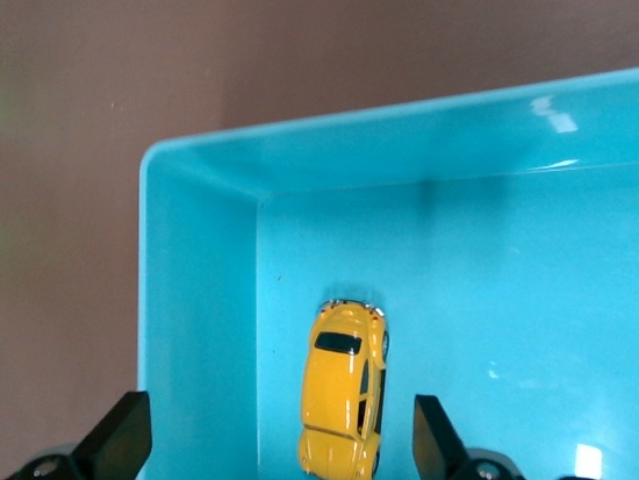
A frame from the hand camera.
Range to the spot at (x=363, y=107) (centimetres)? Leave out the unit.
28.2
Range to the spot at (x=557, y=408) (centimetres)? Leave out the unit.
23.0
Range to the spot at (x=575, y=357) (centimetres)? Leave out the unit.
22.8
